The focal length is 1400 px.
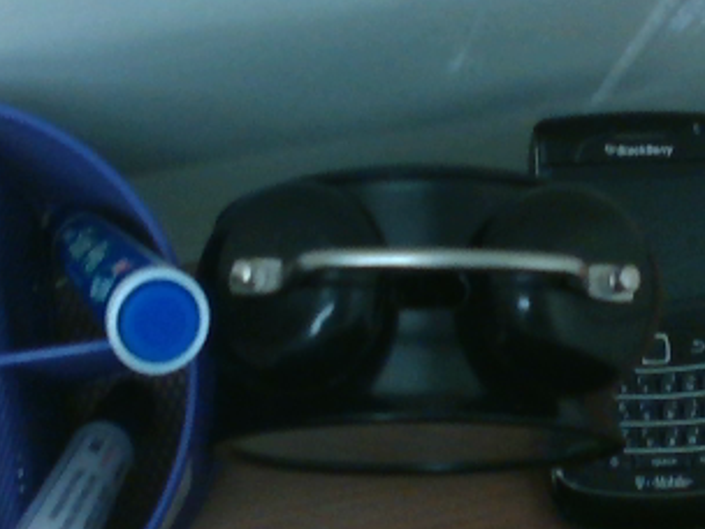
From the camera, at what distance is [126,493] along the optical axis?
0.33 m

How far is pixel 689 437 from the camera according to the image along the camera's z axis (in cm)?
36.5

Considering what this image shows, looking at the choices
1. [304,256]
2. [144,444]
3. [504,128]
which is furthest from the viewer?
[504,128]

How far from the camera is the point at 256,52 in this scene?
1.044ft

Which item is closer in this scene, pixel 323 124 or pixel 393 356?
pixel 393 356

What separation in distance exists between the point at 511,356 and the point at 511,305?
0.01 metres

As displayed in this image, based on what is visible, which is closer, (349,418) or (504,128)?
(349,418)

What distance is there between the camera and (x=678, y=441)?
36.5 centimetres

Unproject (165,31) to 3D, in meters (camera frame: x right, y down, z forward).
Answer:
(-0.039, -0.049, 0.295)

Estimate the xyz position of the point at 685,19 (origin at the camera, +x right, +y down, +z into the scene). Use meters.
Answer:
(0.084, -0.062, 0.353)

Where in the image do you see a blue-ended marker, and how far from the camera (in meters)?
(158, 321), 0.244 meters

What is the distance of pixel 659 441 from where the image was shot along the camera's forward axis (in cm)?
36.4

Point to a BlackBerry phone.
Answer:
(659, 321)

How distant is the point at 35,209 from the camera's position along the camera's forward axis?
0.35 meters

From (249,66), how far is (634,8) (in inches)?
3.67

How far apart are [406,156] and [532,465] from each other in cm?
12.7

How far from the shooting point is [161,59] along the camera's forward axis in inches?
12.20

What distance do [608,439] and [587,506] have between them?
69 mm

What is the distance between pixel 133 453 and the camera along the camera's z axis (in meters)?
0.33
